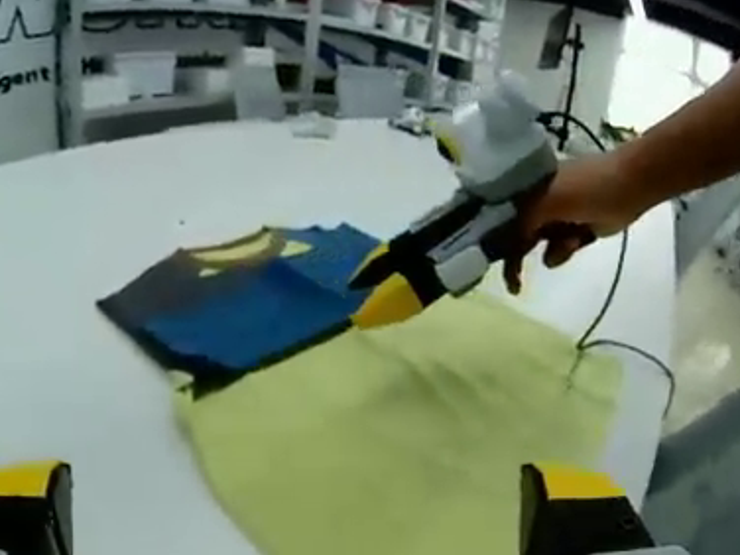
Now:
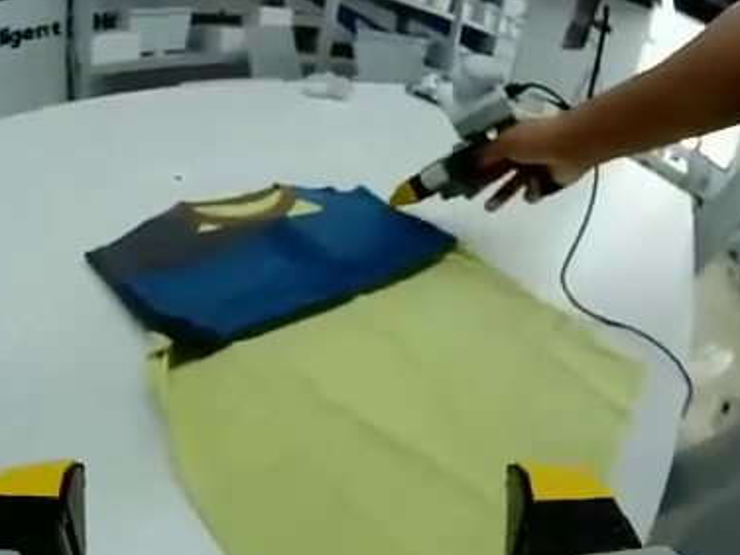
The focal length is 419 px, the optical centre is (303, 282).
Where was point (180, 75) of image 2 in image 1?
[168, 119]
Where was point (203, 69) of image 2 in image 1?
[191, 113]
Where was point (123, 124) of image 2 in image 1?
[120, 172]
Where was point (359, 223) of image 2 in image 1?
[348, 258]
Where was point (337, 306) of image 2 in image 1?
[340, 336]
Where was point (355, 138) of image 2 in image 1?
[343, 177]
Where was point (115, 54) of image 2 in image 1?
[104, 98]
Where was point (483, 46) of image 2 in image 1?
[460, 72]
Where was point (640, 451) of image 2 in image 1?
[631, 446]
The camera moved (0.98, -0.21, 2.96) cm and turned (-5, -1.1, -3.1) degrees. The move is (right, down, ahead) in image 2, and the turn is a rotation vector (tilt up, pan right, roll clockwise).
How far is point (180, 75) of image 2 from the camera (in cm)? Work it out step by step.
Same point in image 1: (168, 119)
Lens distortion: too large to triangulate
Depth: about 236.0 cm
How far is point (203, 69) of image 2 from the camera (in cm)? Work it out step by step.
Same point in image 1: (191, 113)
Lens distortion: too large to triangulate
Depth: about 241.0 cm
